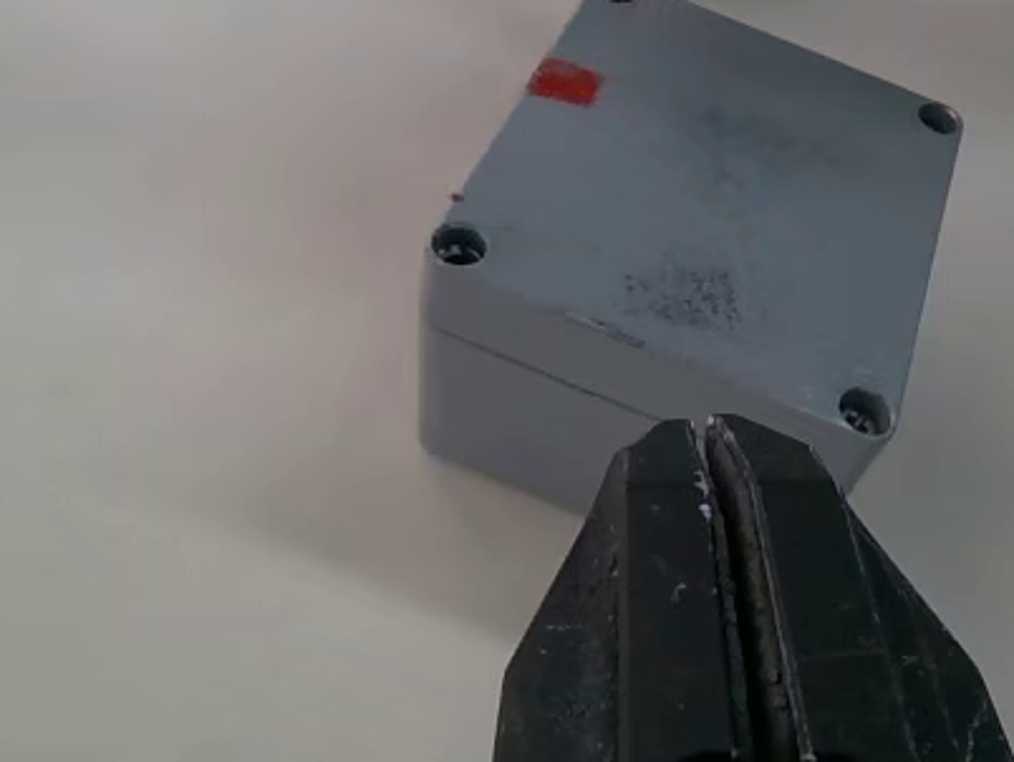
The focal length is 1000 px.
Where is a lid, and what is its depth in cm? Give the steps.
Position in the image: (707, 205)
Edges: (511, 119), (923, 284)
Size in pixels = √((923 − 511)² + (284 − 119)²) = 444 px
Real size ≈ 6.5 cm
Distance = focal length × real size / size in pixels = 1000 × 6.5 / 444 = 14.6 cm
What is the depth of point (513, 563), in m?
0.156
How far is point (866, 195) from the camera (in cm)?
15.4
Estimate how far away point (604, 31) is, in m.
0.163
